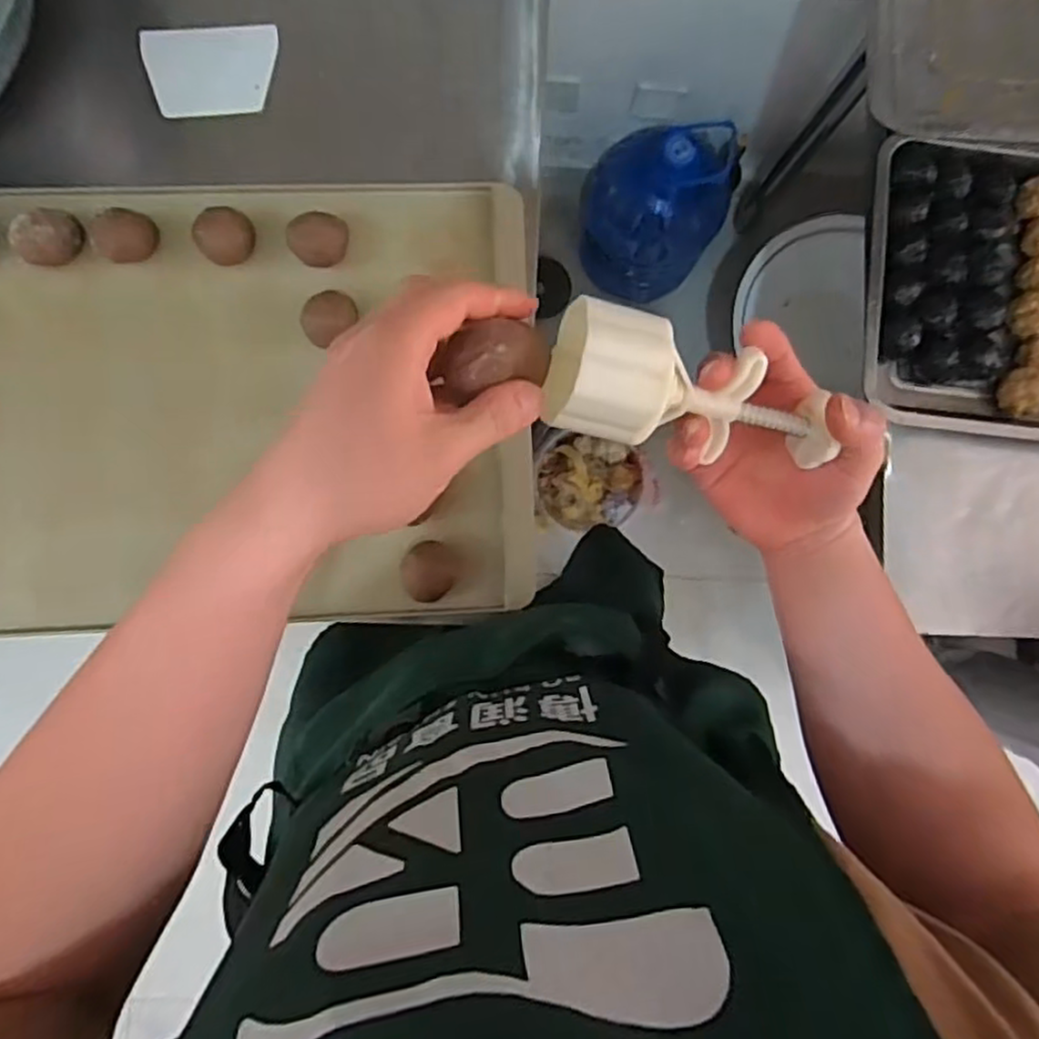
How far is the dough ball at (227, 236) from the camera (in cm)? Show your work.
Endpoints: (191, 236), (255, 236)
Physical size ≈ 5.7 cm
Size in the image = 255 - 191 = 64 px
Focal length ≈ 720 px
Distance = focal length · physical size / size in the image = 720 · 5.7 / 64 = 64.1 cm
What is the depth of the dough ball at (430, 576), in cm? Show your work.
Endpoints: (430, 540), (430, 604)
Physical size ≈ 5.5 cm
Size in the image = 604 - 540 = 64 px
Distance = focal length · physical size / size in the image = 720 · 5.5 / 64 = 61.9 cm
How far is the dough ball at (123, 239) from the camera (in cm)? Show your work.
Endpoints: (88, 236), (159, 236)
Physical size ≈ 6.2 cm
Size in the image = 159 - 88 = 71 px
Distance = focal length · physical size / size in the image = 720 · 6.2 / 71 = 62.9 cm
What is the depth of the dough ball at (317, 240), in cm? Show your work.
Endpoints: (286, 240), (349, 240)
Physical size ≈ 5.7 cm
Size in the image = 349 - 286 = 63 px
Distance = focal length · physical size / size in the image = 720 · 5.7 / 63 = 65.1 cm
